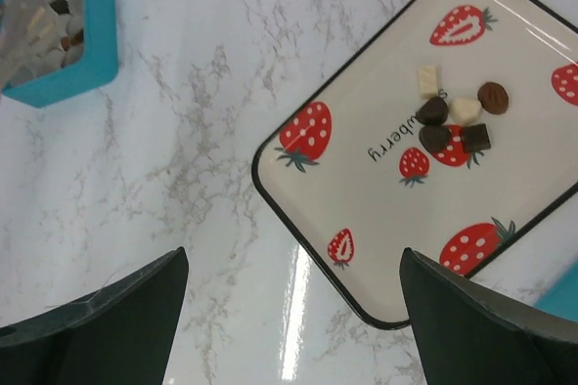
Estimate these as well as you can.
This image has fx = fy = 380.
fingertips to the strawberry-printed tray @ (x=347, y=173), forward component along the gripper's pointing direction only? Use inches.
9.2 inches forward.

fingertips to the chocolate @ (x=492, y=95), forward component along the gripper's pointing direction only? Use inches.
10.1 inches forward.

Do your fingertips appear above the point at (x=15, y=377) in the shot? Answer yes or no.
Yes.

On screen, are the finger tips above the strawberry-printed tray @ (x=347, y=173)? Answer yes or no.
No.

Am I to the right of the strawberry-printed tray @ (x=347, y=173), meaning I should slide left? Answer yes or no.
no

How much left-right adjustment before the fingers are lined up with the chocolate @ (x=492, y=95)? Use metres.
It comes to 0.205 metres to the right.

